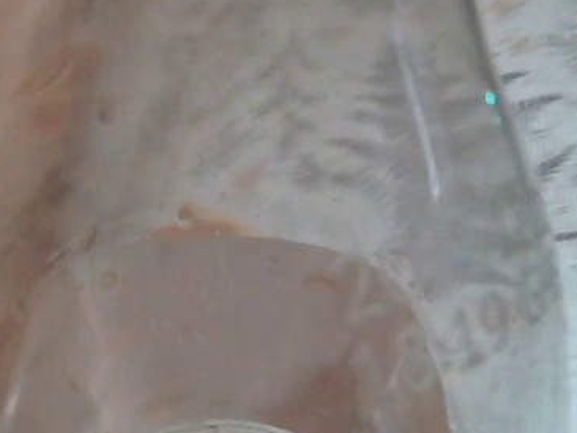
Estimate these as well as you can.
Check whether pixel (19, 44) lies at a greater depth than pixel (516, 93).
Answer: Yes.
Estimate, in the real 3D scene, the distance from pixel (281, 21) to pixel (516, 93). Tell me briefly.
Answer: The distance separating pixel (281, 21) and pixel (516, 93) is roughly 5.2 inches.
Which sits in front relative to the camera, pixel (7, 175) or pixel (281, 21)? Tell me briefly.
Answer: In the comparison between pixel (7, 175) and pixel (281, 21), the closer to the camera is pixel (7, 175).
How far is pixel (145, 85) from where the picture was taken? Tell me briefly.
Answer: Pixel (145, 85) lies at roughly 12.6 inches from the camera.
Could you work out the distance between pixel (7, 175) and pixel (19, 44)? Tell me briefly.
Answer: The distance from pixel (7, 175) to pixel (19, 44) is 4.0 inches.
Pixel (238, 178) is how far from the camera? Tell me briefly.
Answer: From the lens, pixel (238, 178) is about 11.2 inches away.
